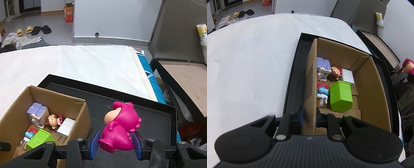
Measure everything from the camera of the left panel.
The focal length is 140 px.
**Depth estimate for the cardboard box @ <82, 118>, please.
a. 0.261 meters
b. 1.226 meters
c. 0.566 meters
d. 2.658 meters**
a

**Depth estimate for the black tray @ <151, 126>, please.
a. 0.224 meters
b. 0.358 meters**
b

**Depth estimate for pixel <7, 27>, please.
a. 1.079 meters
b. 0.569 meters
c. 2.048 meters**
c

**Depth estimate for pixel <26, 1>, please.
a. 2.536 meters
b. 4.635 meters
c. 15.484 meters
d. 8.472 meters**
a

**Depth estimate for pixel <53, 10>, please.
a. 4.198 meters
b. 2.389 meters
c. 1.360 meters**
b

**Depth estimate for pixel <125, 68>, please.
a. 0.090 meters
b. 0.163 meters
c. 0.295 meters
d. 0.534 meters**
d

